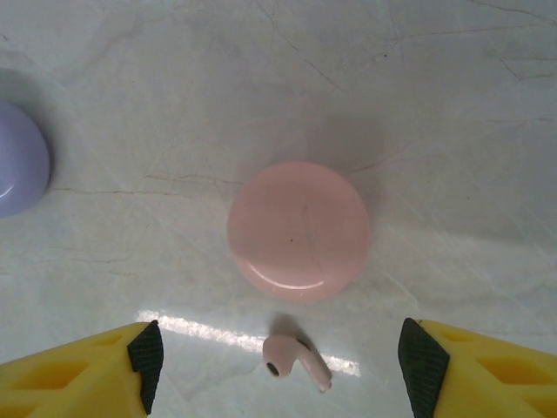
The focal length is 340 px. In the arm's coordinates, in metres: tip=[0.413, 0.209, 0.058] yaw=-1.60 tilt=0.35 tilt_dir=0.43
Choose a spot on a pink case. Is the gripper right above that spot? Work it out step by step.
Pink case: at (298, 229)
Spot straight below the gripper: (291, 300)
Offset right in the picture: about 0.003 m
Offset up in the picture: about 0.026 m
Picture right, in the arm's axes = (cos(yaw), sin(yaw)) = (cos(-1.60), sin(-1.60)) = (-0.029, -1.000)
Picture up, in the arm's axes = (-sin(yaw), cos(yaw)) = (1.000, -0.029)
Move = offset right * picture right + offset up * picture up = 0.003 * (-0.029, -1.000) + 0.026 * (1.000, -0.029) = (0.026, -0.004) m
New position = tip + move = (0.413, 0.209) + (0.026, -0.004) = (0.439, 0.205) m
Distance to move = sqrt(0.026^2 + (-0.004)^2) = 0.026 m
Lined up (within 0.02 m)? 0.026 >= 0.02, so no
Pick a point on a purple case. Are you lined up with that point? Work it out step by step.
Purple case: at (17, 170)
Spot straight below the gripper: (291, 300)
Offset right in the picture: about -0.108 m
Offset up in the picture: about 0.046 m
Picture right, in the arm's axes = (cos(yaw), sin(yaw)) = (cos(-1.60), sin(-1.60)) = (-0.029, -1.000)
Picture up, in the arm's axes = (-sin(yaw), cos(yaw)) = (1.000, -0.029)
Move = offset right * picture right + offset up * picture up = -0.108 * (-0.029, -1.000) + 0.046 * (1.000, -0.029) = (0.049, 0.107) m
New position = tip + move = (0.413, 0.209) + (0.049, 0.107) = (0.462, 0.316) m
Distance to move = sqrt(0.049^2 + 0.107^2) = 0.118 m
Lined up (within 0.02 m)? 0.118 >= 0.02, so no
